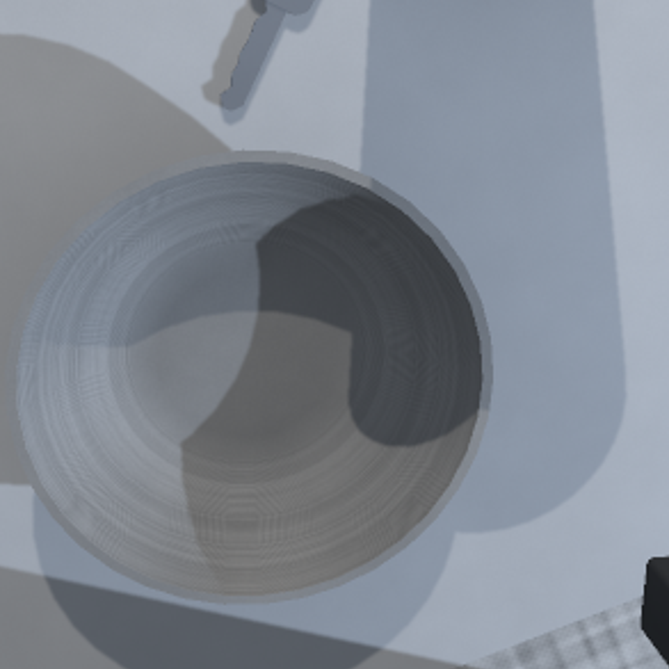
Checking: how far is the bowl at [250, 377] from my camera right now?
A) 123 millimetres
B) 259 millimetres
B) 259 millimetres
depth of the point at [510, 222]
A) 157 millimetres
B) 260 millimetres
B) 260 millimetres
Of the two, the point at [81, 526] and the point at [364, 629], which is closest to the camera?
A) the point at [364, 629]
B) the point at [81, 526]
B) the point at [81, 526]
Please compute the straight-line distance between the point at [81, 526] and the bowl at [250, 377].
A) 94 millimetres
B) 65 millimetres
B) 65 millimetres
camera to the point at [17, 129] distance pls
A) 481 millimetres
B) 227 millimetres
C) 1020 millimetres
D) 107 millimetres
B) 227 millimetres
